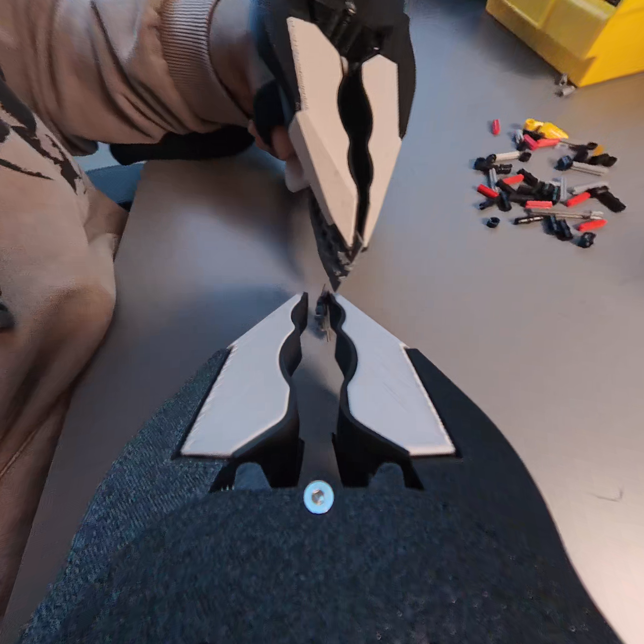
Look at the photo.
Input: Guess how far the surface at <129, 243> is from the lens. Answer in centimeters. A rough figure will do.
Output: The camera is 24 centimeters from the surface at <129, 243>.
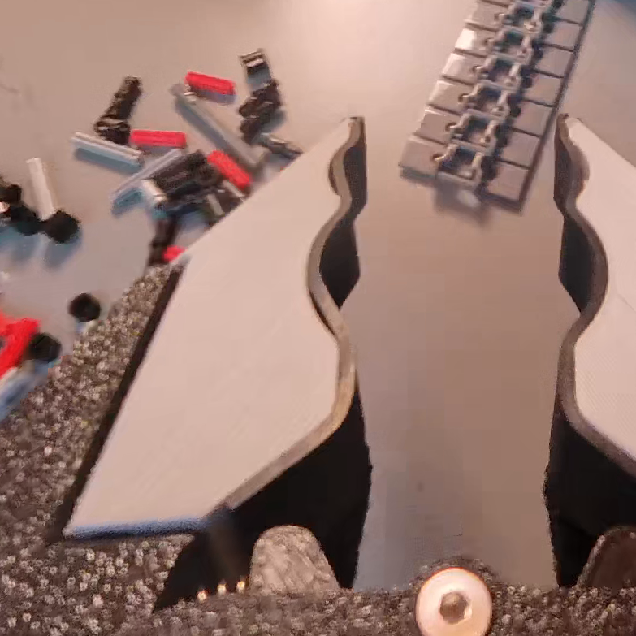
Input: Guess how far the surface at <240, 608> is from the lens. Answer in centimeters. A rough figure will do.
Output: The camera is 6 centimeters from the surface at <240, 608>.
